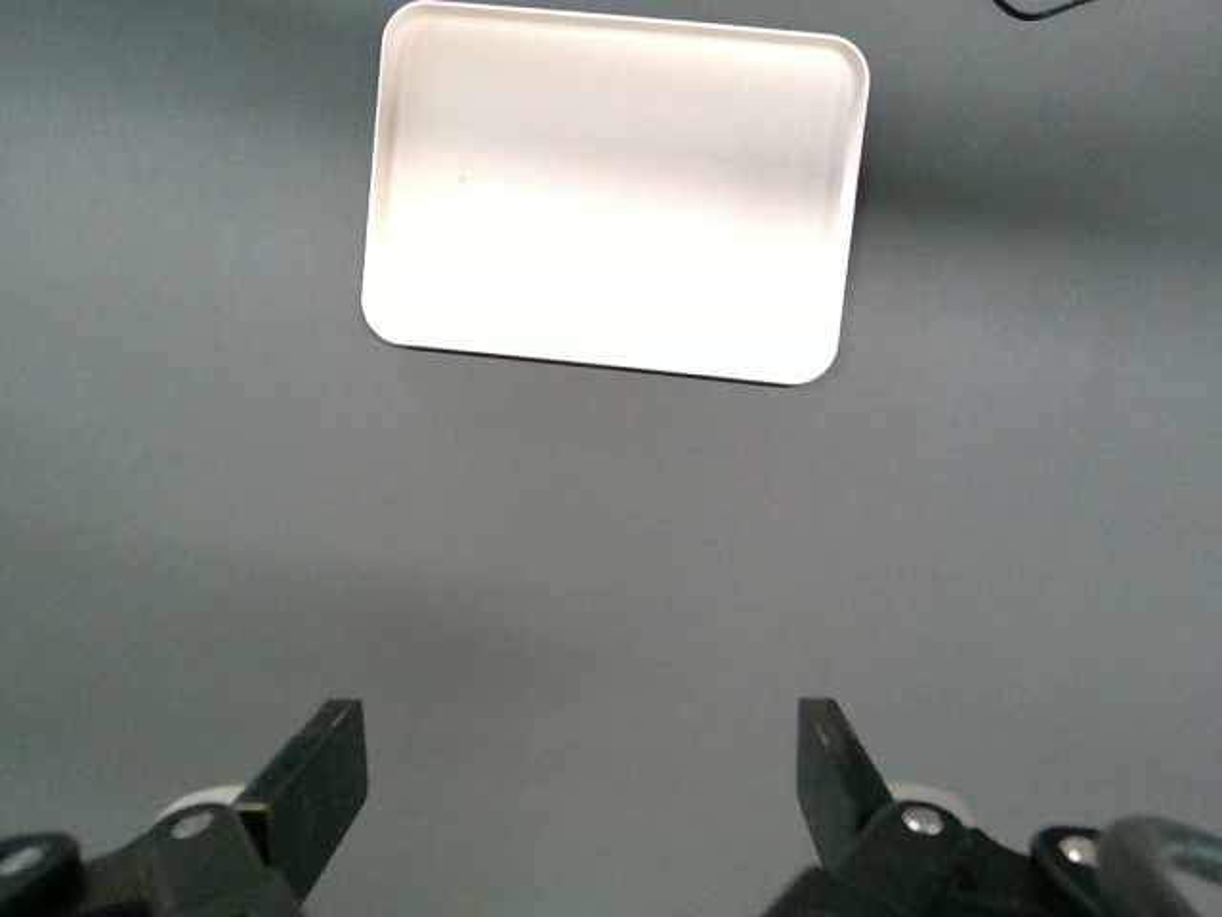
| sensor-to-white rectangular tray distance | 56.8 centimeters |
